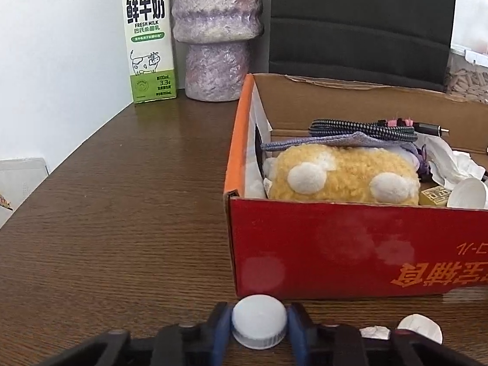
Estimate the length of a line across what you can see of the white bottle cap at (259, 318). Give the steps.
Real size ≈ 2.7 cm
Endpoints: (259, 294), (259, 350)
Size in pixels = 350 - 294 = 56 px
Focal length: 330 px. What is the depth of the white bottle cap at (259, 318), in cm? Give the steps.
Distance from the camera = focal length * real size / size in pixels = 330 * 2.7 / 56 = 15.9 cm
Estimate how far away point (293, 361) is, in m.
0.152
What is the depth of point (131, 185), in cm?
27.7
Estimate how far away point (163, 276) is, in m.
0.195
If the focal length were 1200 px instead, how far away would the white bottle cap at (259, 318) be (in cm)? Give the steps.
Distance from the camera = focal length * real size / size in pixels = 1200 * 2.7 / 56 = 57.9 cm
